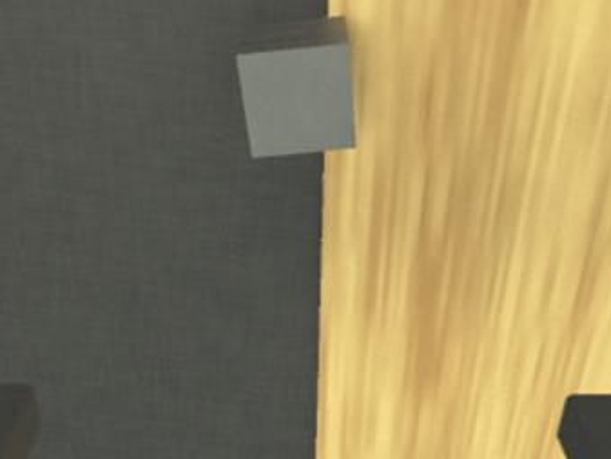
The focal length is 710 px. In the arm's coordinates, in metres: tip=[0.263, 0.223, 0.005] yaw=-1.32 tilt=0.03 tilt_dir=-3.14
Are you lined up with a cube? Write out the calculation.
Cube: pixel (298, 86)
Spot straight below the gripper: (306, 128)
Gap right in the picture ≈ -0.002 m
Gap up in the picture ≈ 0.011 m
Picture right, in the arm's axes = (cos(yaw), sin(yaw)) = (cos(-1.32), sin(-1.32)) = (0.248, -0.969)
Picture up, in the arm's axes = (-sin(yaw), cos(yaw)) = (0.969, 0.248)
Move = gap right × picture right + gap up × picture up = -0.002 × (0.248, -0.969) + 0.011 × (0.969, 0.248) = (0.010, 0.005) m
New position = tip + move = (0.263, 0.223) + (0.010, 0.005) = (0.273, 0.228) m
Length of the move = √(0.010² + 0.005²) = 0.011 m
Lined up (within 0.02 m)? 0.011 < 0.02, so yes
